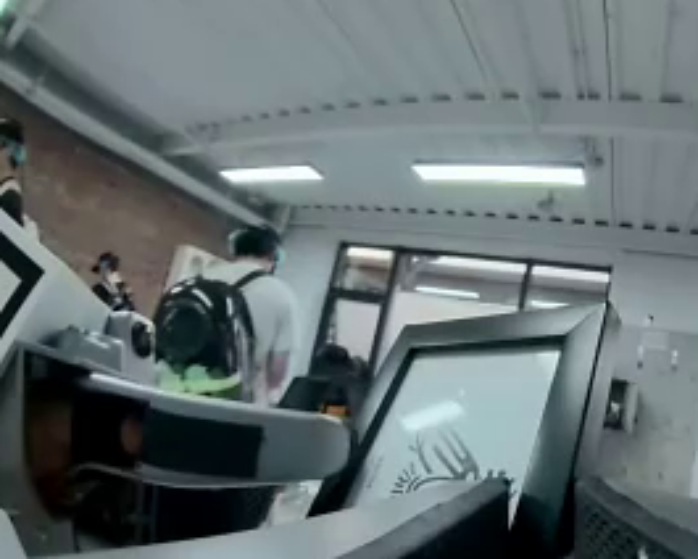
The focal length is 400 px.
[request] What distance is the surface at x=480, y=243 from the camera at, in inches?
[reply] ~174.8 in
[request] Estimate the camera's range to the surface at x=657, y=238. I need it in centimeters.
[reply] ~304.3 cm
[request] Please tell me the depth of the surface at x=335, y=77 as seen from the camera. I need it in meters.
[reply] ~2.814 m
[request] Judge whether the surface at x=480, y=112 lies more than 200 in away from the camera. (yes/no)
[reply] no
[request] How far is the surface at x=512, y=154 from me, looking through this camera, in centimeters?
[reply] ~294.2 cm
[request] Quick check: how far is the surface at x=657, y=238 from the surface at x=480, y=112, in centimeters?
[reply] ~231.3 cm
